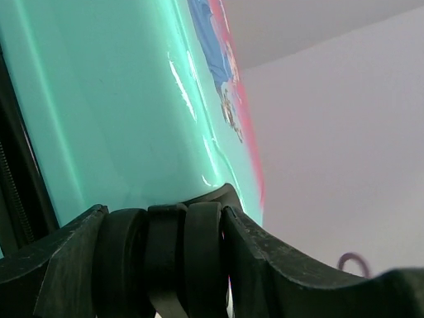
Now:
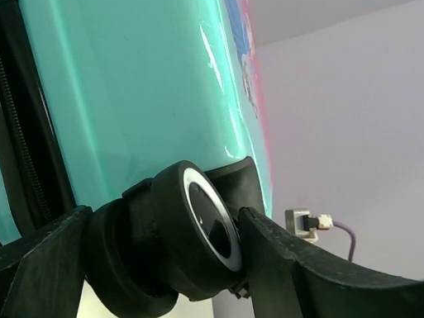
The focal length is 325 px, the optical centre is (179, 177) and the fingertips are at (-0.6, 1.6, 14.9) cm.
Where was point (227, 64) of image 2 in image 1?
[200, 97]
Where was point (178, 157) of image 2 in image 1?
[158, 189]
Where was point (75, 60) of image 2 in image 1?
[57, 104]
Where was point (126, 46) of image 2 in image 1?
[102, 87]
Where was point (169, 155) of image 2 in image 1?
[149, 187]
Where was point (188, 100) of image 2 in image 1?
[163, 134]
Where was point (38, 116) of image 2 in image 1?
[24, 155]
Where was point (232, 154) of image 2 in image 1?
[210, 182]
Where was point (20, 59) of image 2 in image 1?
[6, 106]
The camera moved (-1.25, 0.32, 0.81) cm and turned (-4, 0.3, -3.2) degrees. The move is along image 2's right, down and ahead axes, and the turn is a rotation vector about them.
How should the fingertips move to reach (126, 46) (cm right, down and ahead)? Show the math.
In image 1: (102, 87)
Lens distortion: small
Corrected for the turn = (102, 87) rotated by (4, -0.3, 3.2) degrees = (104, 58)
Parallax in x = 104 - 126 = -22 px
Pixels from centre = 104 - 179 = -75 px
Depth = (focal length · move right - pixels from centre · move ahead) / parallax = (325 · (-1.25) - (-75) · 0.81) / (-22) = (-406.25 - (-60.75)) / (-22) = -345.5 / (-22) = 15.7 cm
Right of the camera = (x - centre x) · depth / focal length = (126 - 179) · 15.7 / 325 = -2.6 cm
Down from the camera = (y - centre y) · depth / focal length = (46 - 177) · 15.7 / 325 = -6.3 cm
From the fingertips = (right, down, depth) - fingertips = (-2.6, -6.3, 15.7) - (-0.6, 1.6, 14.9) = (-2.0, -7.9, 0.8) cm
Would closing now pinch that exact spot? no
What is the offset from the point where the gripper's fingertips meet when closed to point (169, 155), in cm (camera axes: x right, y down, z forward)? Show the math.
In image 1: (149, 187)
Lens distortion: small
Corrected for the turn = (149, 187) rotated by (4, -0.3, 3.2) degrees = (147, 163)
Parallax in x = 147 - 169 = -22 px
Pixels from centre = 147 - 179 = -32 px
Depth = (focal length · move right - pixels from centre · move ahead) / parallax = (325 · (-1.25) - (-32) · 0.81) / (-22) = (-406.25 - (-25.92)) / (-22) = -380.33 / (-22) = 17.3 cm
Right of the camera = (x - centre x) · depth / focal length = (169 - 179) · 17.3 / 325 = -0.5 cm
Down from the camera = (y - centre y) · depth / focal length = (155 - 177) · 17.3 / 325 = -1.2 cm
From the fingertips = (right, down, depth) - fingertips = (-0.5, -1.2, 17.3) - (-0.6, 1.6, 14.9) = (0.1, -2.8, 2.4) cm
Would closing now pinch that exact spot? no
